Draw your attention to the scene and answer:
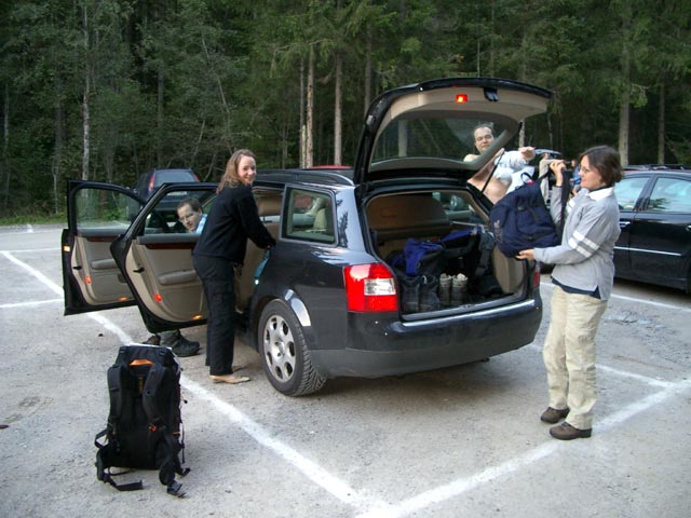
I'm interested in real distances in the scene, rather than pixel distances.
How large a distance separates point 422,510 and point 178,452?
136 cm

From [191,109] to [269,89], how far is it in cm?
326

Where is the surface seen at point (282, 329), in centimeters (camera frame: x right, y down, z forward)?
(-46, 52, 451)

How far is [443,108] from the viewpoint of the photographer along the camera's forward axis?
421 cm

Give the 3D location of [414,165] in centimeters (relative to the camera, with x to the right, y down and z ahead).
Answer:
(53, -72, 477)

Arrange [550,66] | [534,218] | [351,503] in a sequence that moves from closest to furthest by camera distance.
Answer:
[351,503] → [534,218] → [550,66]

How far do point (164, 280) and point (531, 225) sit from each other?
299 cm

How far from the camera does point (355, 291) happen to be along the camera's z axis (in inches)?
154

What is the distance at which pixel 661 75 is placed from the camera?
21906 millimetres

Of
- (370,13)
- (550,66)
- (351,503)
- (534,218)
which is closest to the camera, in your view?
(351,503)

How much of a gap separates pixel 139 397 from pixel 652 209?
22.4ft

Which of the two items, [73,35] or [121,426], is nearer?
[121,426]

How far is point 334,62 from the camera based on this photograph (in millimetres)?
21562

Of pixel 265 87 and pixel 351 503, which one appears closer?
pixel 351 503

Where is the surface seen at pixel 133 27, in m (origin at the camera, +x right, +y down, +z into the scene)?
(-10.63, -11.61, 30.95)

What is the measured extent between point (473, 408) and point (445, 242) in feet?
4.55

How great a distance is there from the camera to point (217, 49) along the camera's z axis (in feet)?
85.3

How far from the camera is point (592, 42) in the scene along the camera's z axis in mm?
23422

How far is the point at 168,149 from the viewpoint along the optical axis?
25.5m

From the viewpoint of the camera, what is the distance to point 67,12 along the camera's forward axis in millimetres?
20734

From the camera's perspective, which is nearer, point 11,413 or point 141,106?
point 11,413

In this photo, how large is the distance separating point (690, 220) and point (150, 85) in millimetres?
25439

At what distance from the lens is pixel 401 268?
4.78m
